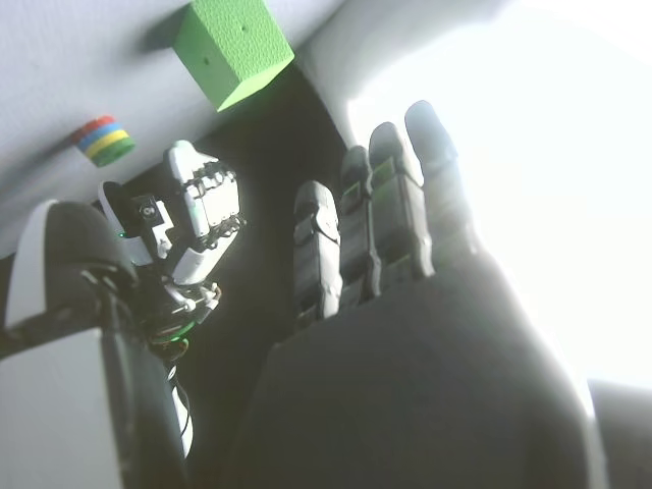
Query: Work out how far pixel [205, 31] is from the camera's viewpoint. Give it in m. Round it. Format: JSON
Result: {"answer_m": 0.25}
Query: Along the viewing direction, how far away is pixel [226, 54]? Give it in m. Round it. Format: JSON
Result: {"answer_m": 0.25}
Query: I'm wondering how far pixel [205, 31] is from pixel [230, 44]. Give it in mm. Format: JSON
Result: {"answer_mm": 19}
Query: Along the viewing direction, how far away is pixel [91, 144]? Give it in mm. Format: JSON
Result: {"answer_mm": 325}
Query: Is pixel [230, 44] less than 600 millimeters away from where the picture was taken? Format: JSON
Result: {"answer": true}
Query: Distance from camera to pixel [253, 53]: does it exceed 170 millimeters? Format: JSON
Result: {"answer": true}
